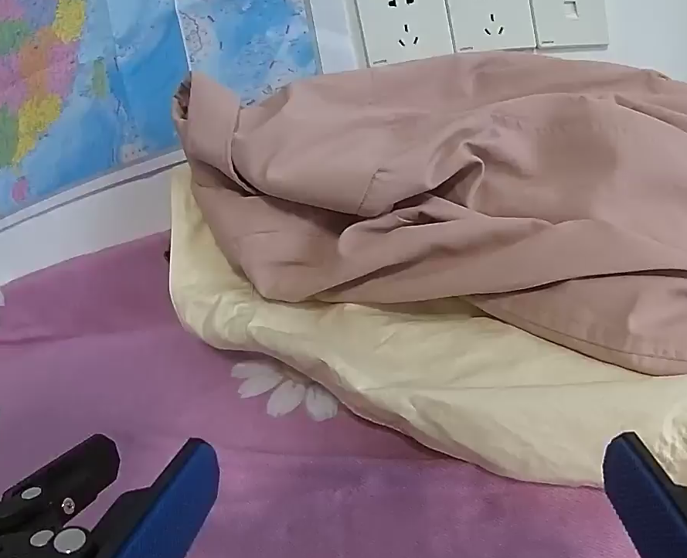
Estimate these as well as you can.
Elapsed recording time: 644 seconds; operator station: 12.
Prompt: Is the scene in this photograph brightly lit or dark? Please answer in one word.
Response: Bright

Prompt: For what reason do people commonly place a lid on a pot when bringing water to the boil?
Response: A lid keeps heat in, so the water boils sooner.

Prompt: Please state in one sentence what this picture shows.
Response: The picture shows a crumpled dusty-pink garment lying on a cream-coloured item on a pink surface with a white flower design, with a map and white socket panels on the wall behind and gripper jaws in the foreground.

Prompt: Depth reading at the cream-coloured cloth @ x=484, y=386? (in centimetres)
Response: approx. 23.3cm

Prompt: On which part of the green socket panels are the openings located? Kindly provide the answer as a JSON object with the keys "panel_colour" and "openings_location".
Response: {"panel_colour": "white, not green", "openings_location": "on the front face"}

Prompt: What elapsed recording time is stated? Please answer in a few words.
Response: 644 seconds

